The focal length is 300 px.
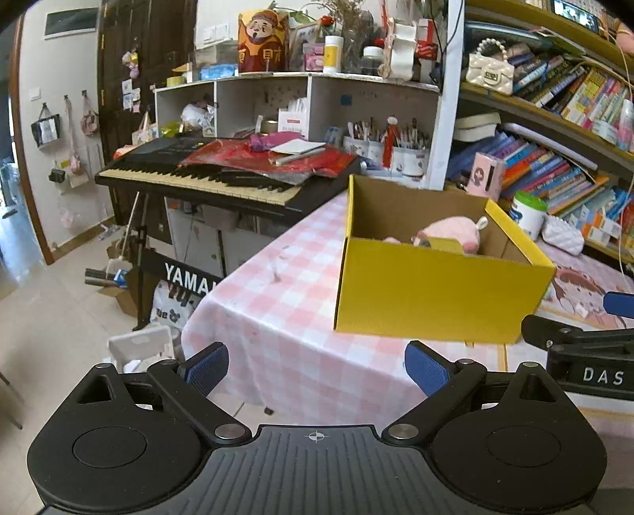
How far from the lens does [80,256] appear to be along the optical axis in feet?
5.60

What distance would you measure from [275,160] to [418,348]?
664 millimetres

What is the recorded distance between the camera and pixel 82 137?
153.2 centimetres

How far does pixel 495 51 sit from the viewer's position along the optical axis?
0.48m

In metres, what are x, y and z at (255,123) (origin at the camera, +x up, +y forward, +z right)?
(0.644, 1.125, -0.268)

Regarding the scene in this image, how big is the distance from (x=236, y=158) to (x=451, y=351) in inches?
26.10

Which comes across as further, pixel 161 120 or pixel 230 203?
pixel 161 120

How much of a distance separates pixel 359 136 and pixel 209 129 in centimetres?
60.4

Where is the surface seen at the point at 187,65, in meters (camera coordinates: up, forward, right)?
(0.871, 0.921, -0.549)

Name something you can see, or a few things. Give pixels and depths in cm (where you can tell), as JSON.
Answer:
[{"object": "keyboard piano", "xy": [206, 178], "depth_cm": 71.1}, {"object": "pink plush pig", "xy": [452, 232]}, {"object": "yellow cardboard box", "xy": [436, 293], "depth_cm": 28.0}]

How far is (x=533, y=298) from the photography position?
270 mm

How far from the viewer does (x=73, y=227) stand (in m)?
1.72

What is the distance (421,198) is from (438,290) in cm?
21.4

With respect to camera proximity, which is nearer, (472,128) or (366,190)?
(366,190)

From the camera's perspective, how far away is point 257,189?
0.65m

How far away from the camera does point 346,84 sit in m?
0.93

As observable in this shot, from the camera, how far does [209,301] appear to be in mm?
357

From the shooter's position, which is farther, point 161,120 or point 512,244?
point 161,120
